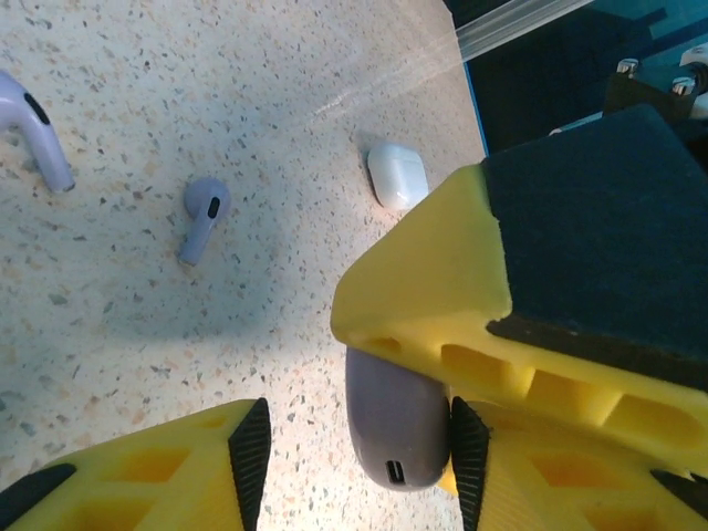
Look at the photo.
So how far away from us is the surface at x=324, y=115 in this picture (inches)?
around 9.7 in
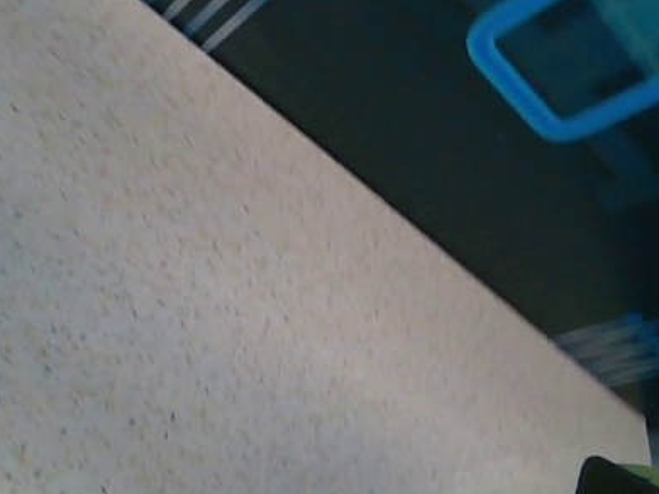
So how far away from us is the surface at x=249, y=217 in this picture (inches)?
around 18.3 in
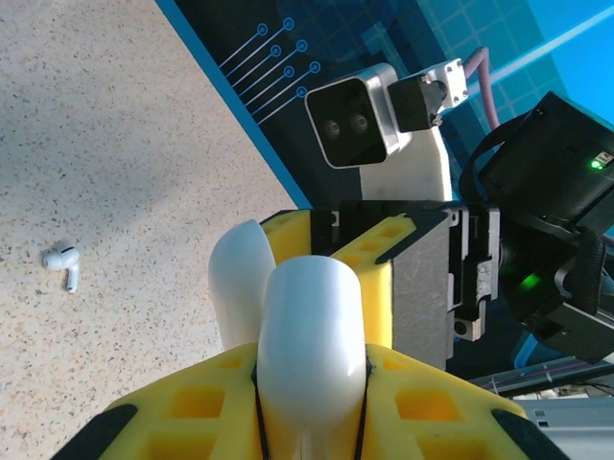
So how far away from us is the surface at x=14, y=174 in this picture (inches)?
around 10.7 in
